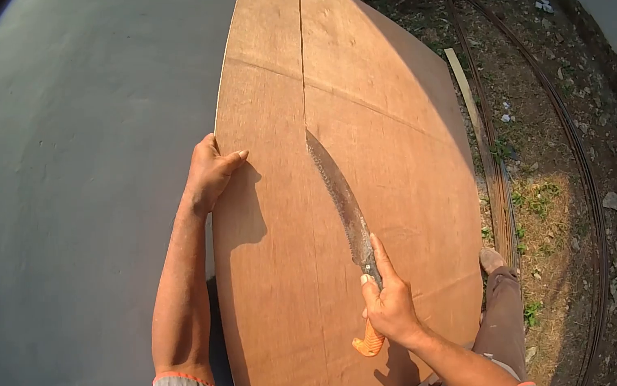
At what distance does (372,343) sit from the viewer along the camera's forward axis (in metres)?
0.341

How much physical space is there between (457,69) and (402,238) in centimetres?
113.4

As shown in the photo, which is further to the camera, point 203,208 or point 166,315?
point 203,208

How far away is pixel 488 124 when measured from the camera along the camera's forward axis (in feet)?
3.374

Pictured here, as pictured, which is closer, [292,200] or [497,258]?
[292,200]

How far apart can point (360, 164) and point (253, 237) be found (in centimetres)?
32.8

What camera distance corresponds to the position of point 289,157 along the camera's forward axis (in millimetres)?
483

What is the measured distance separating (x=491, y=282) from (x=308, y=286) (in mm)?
955

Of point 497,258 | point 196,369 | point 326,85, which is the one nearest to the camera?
point 196,369

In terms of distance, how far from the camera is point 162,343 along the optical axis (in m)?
0.234

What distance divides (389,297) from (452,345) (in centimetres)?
13.1

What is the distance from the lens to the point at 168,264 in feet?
0.956

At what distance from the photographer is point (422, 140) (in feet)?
2.752

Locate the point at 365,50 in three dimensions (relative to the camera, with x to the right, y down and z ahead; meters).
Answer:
(0.183, -0.494, 0.749)

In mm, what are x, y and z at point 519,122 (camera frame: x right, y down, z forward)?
(1076, -414, 924)

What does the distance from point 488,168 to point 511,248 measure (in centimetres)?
42.0

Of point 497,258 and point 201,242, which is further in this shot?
point 497,258

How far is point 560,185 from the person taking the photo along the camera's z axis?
2.445 ft

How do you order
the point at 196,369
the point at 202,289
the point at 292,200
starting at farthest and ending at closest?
the point at 292,200, the point at 202,289, the point at 196,369

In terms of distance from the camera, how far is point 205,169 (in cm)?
34.2

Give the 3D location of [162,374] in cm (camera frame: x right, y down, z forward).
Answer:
(-18.7, 21.2, 20.8)

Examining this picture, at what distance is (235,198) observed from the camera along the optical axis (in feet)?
1.311

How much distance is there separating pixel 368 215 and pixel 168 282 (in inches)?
17.65
